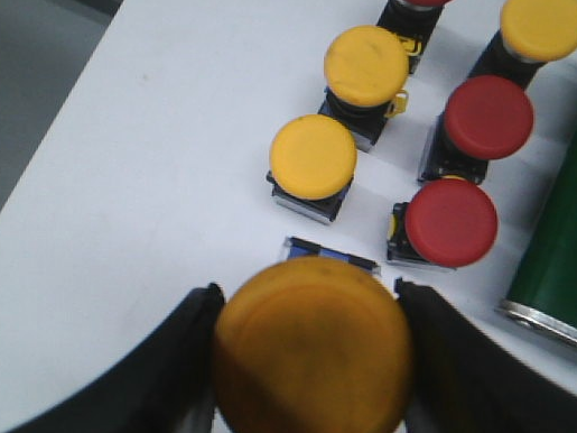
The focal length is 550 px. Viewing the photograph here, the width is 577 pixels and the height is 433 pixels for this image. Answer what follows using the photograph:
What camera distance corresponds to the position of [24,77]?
1167 millimetres

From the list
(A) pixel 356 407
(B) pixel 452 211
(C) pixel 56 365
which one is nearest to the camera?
(A) pixel 356 407

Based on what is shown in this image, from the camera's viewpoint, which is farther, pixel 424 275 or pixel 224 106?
pixel 224 106

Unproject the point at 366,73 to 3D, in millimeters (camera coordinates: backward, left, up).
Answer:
(-241, -35, 63)

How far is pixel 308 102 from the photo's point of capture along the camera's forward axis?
32.0 centimetres

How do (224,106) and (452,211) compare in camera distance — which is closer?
(452,211)

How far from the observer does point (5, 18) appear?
3.901 feet

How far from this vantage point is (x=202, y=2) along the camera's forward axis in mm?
334

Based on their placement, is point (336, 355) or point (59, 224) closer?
point (336, 355)

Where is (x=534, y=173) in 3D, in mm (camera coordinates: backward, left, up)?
(-307, -139, 24)

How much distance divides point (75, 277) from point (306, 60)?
0.18 meters

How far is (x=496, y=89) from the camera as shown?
0.24m

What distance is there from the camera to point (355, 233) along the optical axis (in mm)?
306

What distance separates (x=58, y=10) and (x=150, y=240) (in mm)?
1069

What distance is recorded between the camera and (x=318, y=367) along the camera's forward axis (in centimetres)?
10.1

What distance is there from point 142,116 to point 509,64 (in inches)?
7.96

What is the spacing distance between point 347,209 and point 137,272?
12.2 cm

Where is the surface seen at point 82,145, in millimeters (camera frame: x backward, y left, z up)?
(-321, 118, 41)

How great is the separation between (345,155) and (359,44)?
0.170ft

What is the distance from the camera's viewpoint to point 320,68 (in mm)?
323

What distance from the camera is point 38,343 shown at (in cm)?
30.3

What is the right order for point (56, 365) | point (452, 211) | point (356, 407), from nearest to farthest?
point (356, 407) < point (452, 211) < point (56, 365)

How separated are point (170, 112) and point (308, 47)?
9.0 centimetres
